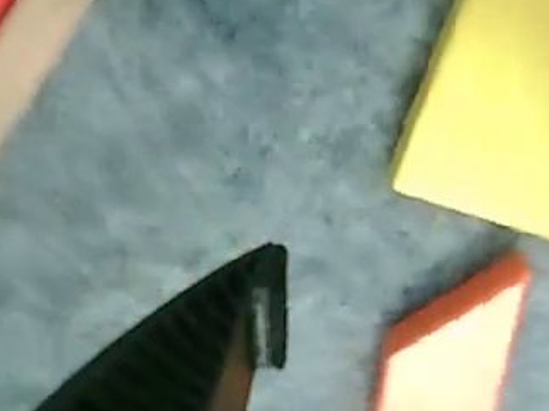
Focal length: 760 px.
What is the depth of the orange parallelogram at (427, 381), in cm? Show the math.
Physical span ~ 2.7 cm
Opposite edges: (378, 370), (501, 400)
Apparent span = sqrt((501 - 378)**2 + (400 - 370)**2) = 127 px
Distance from the camera = focal length * physical span / apparent span = 760 * 2.7 / 127 = 16.2 cm
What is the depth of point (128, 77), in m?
0.144
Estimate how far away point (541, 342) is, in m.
0.166
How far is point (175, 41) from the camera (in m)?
0.142
